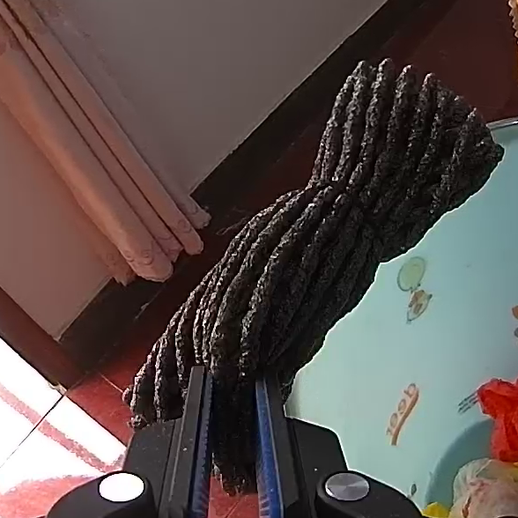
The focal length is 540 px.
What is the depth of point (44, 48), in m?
0.793
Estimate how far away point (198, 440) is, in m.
0.093
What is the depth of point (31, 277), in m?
1.010
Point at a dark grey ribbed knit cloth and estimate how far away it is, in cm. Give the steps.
Position in the image: (336, 235)
Opposite edges: (245, 221), (357, 304)
Span in pixels = √((357 − 245)² + (304 − 221)²) = 139 px
Real span ≈ 3.4 cm
Depth = focal length × real span ÷ span in pixels = 540 × 3.4 ÷ 139 = 13.2 cm
